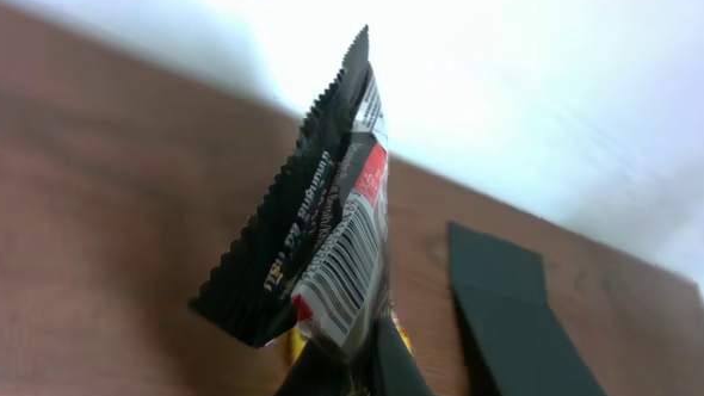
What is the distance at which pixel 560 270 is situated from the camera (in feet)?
2.002

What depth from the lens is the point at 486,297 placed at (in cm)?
47.9

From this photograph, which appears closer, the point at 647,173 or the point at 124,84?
the point at 124,84

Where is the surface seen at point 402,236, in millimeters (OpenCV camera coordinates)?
(59, 45, 449)

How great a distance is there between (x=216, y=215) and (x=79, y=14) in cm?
21.3

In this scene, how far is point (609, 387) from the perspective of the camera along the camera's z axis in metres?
0.573

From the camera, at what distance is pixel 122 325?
27.2 cm

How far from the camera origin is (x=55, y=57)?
31.1cm

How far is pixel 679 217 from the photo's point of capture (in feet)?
2.156

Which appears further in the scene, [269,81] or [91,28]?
[269,81]

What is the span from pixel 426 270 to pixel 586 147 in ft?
0.879

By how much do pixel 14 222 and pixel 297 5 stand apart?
0.271m

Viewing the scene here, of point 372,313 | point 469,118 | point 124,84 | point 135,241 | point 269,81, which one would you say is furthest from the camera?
point 469,118

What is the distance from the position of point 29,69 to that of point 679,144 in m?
0.700

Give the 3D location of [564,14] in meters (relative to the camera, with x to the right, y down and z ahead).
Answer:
(0.192, -0.165, 0.345)

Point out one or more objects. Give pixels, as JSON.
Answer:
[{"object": "packet", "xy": [325, 223]}]

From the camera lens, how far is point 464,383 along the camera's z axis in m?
0.424

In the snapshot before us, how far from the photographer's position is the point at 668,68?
0.392 meters
